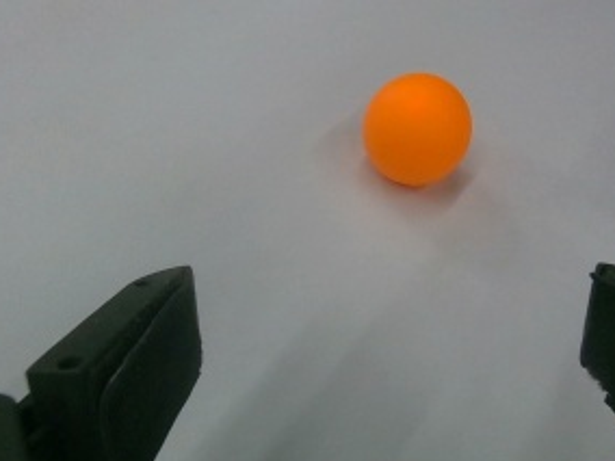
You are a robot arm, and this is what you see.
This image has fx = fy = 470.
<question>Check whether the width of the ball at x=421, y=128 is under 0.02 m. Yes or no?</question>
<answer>no</answer>
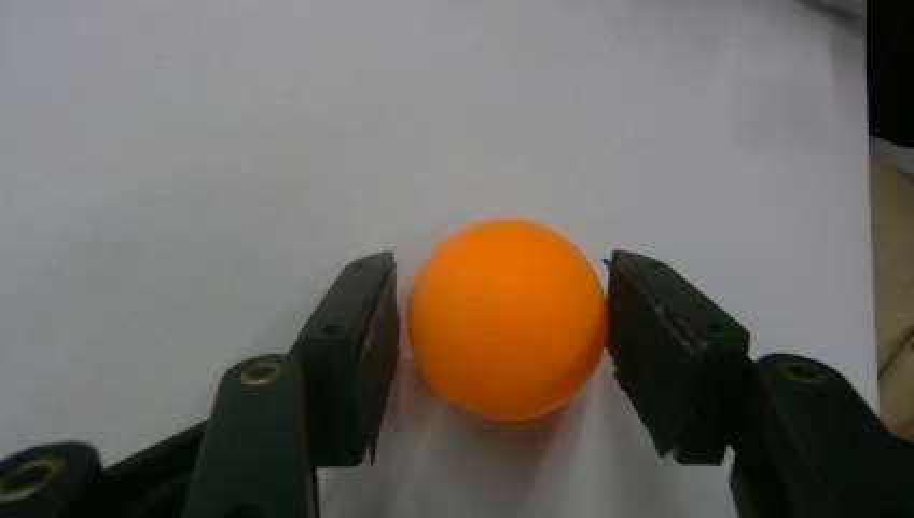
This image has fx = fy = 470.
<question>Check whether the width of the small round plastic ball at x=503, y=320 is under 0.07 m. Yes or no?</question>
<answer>yes</answer>
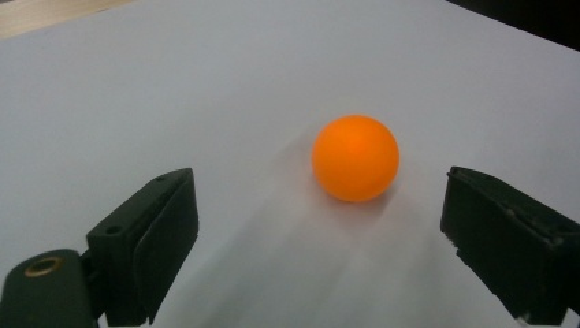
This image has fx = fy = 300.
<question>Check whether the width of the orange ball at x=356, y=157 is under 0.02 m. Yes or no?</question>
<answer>no</answer>
